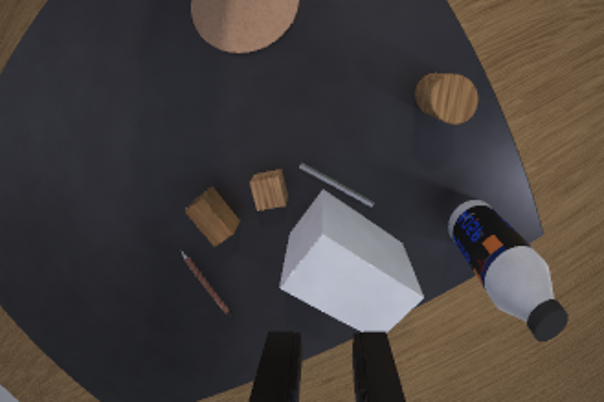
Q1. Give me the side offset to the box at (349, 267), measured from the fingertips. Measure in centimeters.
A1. 1.6 centimeters right.

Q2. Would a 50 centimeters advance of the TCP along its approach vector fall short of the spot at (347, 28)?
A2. No.

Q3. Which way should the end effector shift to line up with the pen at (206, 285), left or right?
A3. Left.

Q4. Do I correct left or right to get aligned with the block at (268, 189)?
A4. Left.

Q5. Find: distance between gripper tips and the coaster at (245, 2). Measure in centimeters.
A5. 28.9 centimeters.

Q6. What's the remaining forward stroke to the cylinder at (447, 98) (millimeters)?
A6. 195 millimeters.

